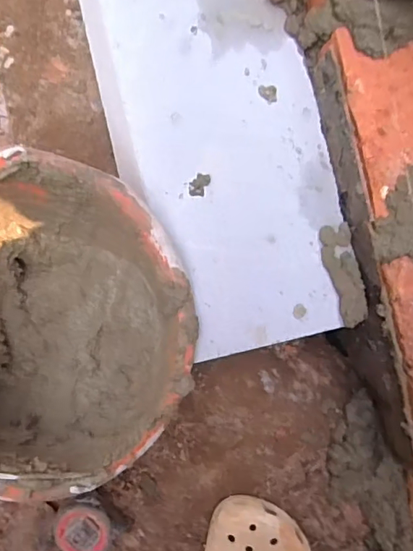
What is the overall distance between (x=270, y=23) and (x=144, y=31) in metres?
0.131

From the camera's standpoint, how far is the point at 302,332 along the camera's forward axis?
488 millimetres

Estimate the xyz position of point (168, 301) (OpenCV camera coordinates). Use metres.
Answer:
(-0.034, 0.024, 0.441)

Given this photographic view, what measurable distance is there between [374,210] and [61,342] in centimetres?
31.7

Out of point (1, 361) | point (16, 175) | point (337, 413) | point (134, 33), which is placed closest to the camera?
point (16, 175)

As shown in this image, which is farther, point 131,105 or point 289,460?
point 289,460

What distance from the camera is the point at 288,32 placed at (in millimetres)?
540

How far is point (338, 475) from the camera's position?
1.801ft

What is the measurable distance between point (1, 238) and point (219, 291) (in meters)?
0.203

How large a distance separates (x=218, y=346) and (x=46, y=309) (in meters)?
0.166

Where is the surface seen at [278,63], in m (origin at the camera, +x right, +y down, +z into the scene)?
(0.069, -0.206, 0.532)

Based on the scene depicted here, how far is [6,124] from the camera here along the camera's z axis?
0.570m

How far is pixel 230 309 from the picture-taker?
471 mm

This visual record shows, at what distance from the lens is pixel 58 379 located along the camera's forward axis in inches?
18.07

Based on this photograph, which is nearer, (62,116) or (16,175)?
(16,175)

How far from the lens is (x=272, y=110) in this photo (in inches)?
20.52

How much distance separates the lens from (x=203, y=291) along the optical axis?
47.0 cm

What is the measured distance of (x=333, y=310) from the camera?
19.72 inches

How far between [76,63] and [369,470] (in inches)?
21.84

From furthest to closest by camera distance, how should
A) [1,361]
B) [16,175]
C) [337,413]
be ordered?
[337,413] → [1,361] → [16,175]

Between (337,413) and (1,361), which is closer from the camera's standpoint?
(1,361)

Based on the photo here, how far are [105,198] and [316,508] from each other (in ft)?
1.288

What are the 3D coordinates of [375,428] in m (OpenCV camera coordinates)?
(0.187, 0.172, 0.558)
